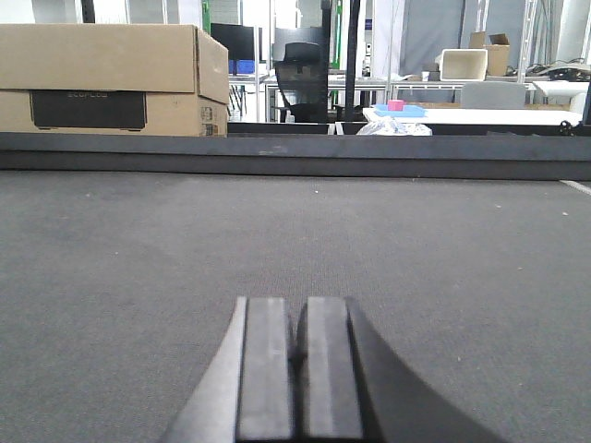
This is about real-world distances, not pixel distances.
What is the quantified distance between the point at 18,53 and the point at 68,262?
58.5 cm

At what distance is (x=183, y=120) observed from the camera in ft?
3.003

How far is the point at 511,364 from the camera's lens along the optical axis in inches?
14.20

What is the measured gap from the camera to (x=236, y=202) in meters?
0.754

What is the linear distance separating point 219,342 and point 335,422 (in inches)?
12.97

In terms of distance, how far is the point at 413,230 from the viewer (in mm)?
638

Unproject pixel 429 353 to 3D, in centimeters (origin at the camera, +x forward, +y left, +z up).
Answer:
(37.5, -11.0, -12.0)

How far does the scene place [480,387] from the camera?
0.336m

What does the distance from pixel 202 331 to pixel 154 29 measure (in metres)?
0.681

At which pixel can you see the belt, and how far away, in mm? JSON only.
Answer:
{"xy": [278, 232], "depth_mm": 630}

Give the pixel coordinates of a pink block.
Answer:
(395,104)

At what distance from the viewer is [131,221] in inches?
26.40

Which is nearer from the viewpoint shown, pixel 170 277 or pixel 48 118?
pixel 170 277

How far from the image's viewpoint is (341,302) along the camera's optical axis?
0.111m

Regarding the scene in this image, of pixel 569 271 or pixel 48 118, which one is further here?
pixel 48 118

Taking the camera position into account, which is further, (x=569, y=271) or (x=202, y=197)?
(x=202, y=197)

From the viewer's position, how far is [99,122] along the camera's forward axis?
930 millimetres

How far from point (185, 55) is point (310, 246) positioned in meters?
0.510

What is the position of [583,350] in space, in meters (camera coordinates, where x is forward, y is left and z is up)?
(0.376, -0.235, -0.118)
